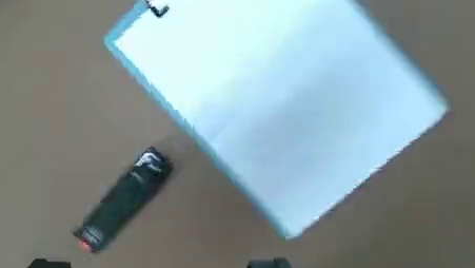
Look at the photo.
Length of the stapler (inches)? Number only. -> 5.2
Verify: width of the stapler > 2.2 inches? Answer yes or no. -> No.
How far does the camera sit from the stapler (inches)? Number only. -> 15.9
